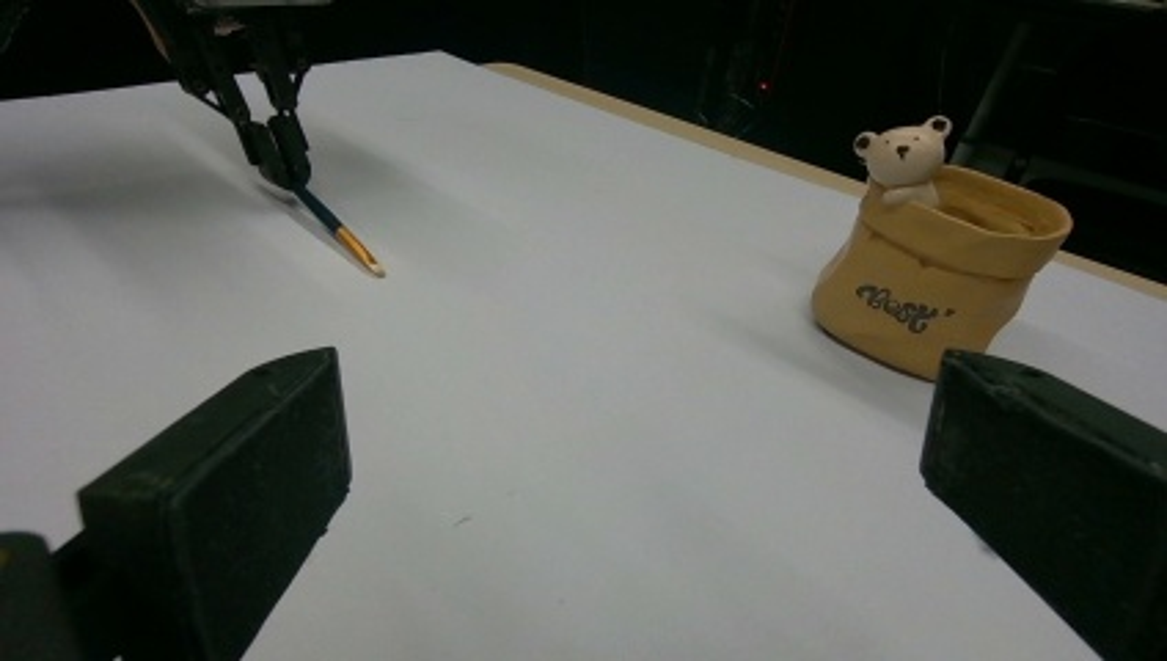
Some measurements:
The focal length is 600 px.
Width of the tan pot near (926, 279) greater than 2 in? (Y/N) Y
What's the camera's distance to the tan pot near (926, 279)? About 24.7 cm
